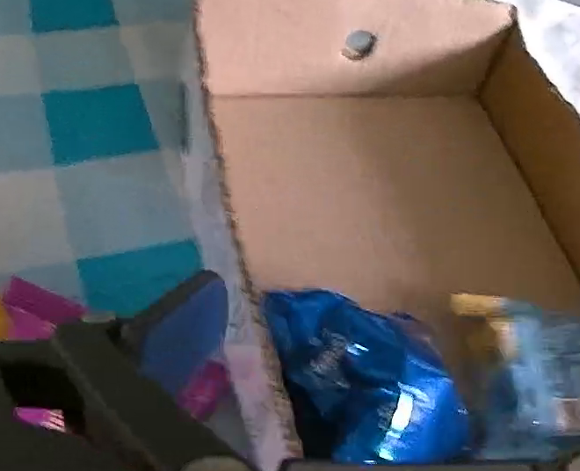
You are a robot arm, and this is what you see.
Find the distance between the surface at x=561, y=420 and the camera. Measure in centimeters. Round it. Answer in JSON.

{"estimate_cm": 25}

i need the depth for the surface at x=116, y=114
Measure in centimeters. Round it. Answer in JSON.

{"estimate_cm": 34}

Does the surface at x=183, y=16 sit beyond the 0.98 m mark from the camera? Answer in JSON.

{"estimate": false}

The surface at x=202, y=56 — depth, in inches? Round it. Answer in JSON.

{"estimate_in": 10}

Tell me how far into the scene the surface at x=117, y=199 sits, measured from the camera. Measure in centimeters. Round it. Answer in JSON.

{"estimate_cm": 30}

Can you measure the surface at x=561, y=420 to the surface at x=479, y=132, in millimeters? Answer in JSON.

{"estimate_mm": 188}

